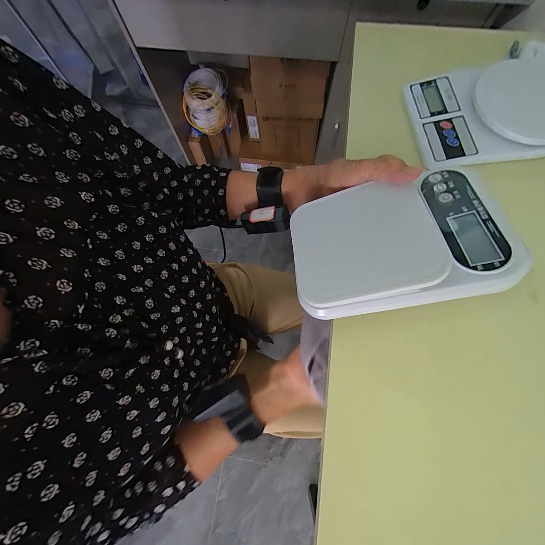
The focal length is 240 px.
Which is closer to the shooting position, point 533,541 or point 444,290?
point 444,290

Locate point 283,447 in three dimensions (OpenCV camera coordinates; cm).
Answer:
(4.1, 66.2, 90.1)

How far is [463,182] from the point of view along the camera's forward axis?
24.1 cm

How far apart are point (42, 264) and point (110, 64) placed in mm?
2187

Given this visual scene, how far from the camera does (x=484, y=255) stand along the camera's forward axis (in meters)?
0.206

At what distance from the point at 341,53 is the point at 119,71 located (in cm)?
172.6

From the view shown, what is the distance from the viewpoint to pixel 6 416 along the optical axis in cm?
13.9

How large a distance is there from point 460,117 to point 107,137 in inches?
18.10

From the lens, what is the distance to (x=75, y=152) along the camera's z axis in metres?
0.192

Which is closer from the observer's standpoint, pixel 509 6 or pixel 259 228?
pixel 259 228

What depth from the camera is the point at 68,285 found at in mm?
170

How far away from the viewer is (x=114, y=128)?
0.771ft

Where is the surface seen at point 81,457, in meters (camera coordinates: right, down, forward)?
(-0.139, 0.135, 0.171)

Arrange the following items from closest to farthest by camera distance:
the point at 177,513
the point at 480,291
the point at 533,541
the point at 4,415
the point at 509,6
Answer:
the point at 4,415, the point at 480,291, the point at 533,541, the point at 509,6, the point at 177,513

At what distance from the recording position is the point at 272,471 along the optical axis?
0.873 meters

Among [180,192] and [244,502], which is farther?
[244,502]

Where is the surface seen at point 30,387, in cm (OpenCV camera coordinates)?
(-15.5, 7.4, 15.0)

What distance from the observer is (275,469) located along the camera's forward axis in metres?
0.875

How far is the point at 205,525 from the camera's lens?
0.822 meters

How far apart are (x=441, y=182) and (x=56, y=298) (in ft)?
1.168

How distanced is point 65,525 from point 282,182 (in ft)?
1.311

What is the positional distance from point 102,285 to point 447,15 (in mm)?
892

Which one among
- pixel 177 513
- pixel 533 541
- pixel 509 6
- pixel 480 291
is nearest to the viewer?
pixel 480 291
